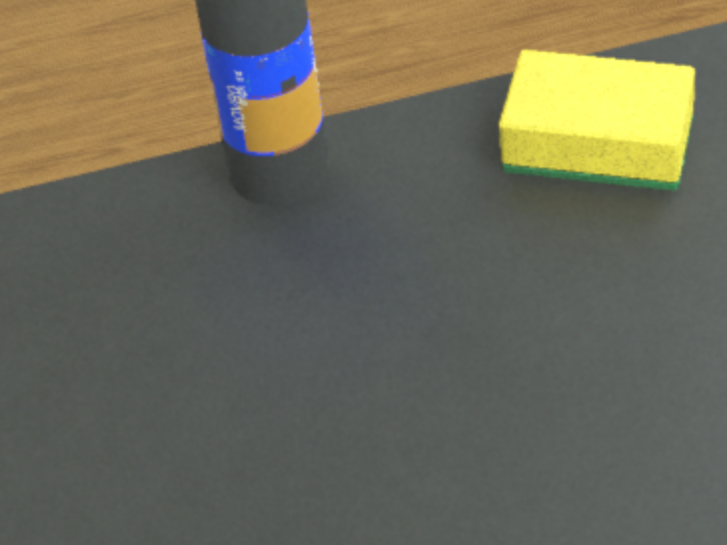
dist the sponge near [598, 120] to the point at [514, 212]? about 0.07 metres
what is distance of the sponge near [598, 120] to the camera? about 1.21 metres
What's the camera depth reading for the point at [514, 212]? about 1.22 metres
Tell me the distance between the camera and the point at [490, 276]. about 1.19 metres
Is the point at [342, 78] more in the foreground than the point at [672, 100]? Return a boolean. false
